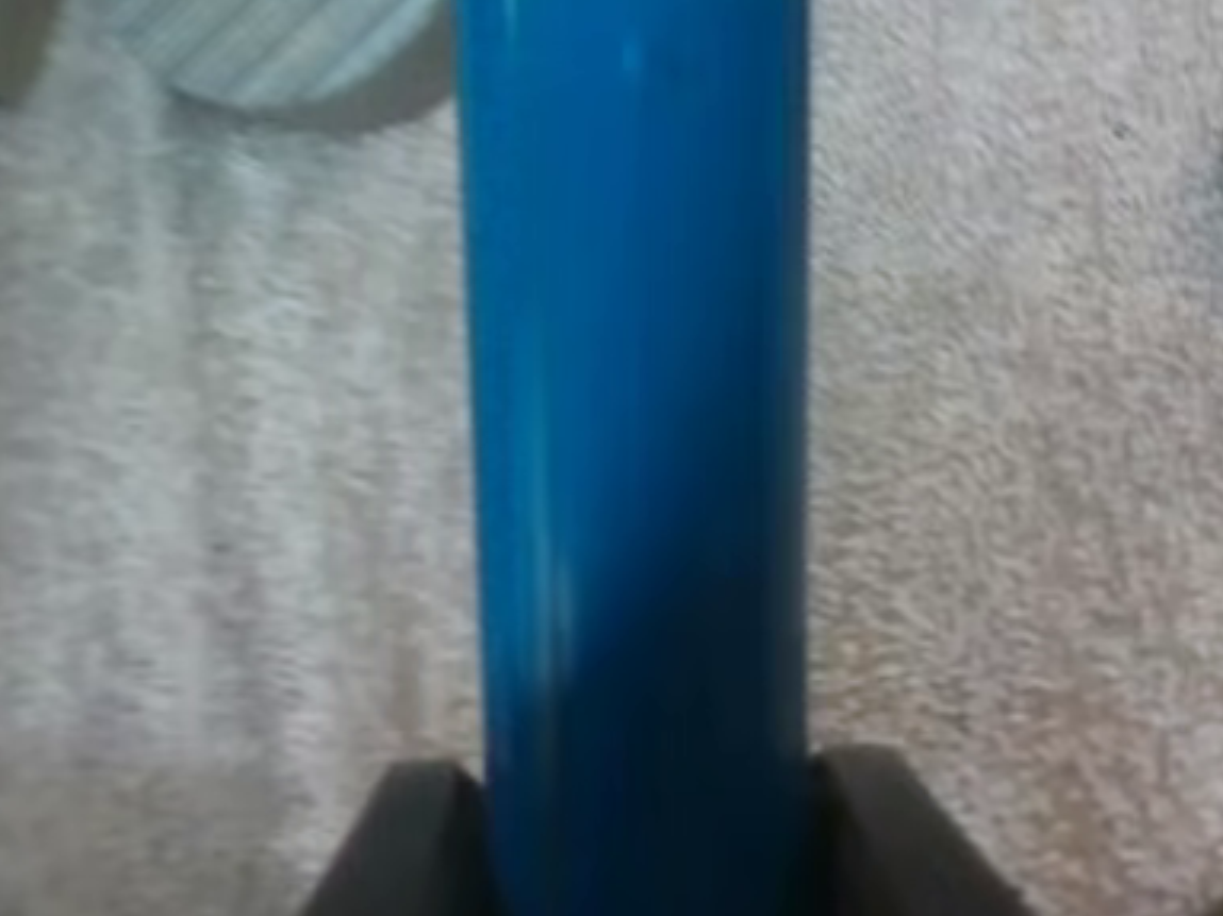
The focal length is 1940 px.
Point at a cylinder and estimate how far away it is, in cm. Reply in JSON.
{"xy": [630, 39], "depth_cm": 7.9}
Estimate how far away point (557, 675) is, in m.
0.09
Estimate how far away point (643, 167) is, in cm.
8.0
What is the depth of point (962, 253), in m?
0.23
